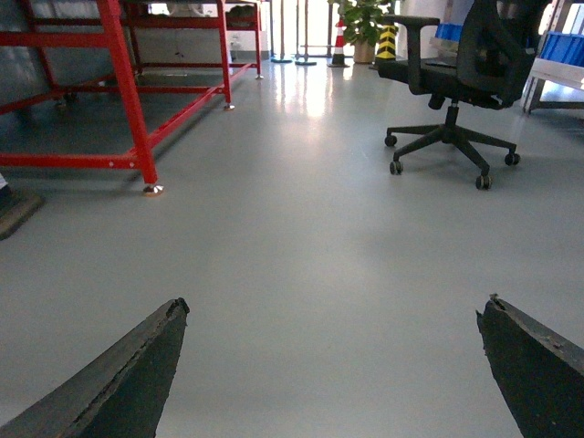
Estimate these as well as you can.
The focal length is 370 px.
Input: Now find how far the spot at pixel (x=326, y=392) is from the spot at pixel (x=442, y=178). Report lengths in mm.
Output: 1201 mm
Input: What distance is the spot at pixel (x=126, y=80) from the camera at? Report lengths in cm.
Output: 122.5 cm
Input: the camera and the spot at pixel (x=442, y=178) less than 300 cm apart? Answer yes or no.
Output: yes
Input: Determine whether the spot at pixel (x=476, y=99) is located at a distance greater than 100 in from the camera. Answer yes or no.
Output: no
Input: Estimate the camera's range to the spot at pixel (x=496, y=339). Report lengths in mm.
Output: 91 mm
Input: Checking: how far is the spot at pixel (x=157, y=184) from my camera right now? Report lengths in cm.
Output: 147.4 cm
